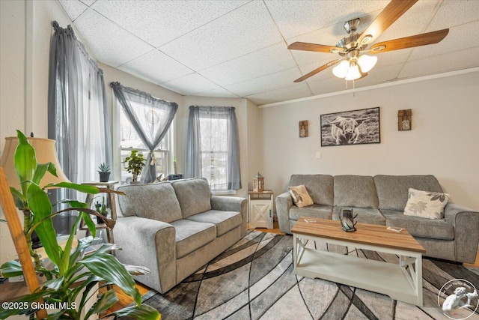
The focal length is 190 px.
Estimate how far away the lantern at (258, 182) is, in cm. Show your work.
Endpoints: (258, 172), (258, 192)
True size ≈ 37.5 cm
Apparent size = 192 - 172 = 20 px
Distance = focal length * true size / apparent size = 190 * 37.5 / 20 = 356.2 cm
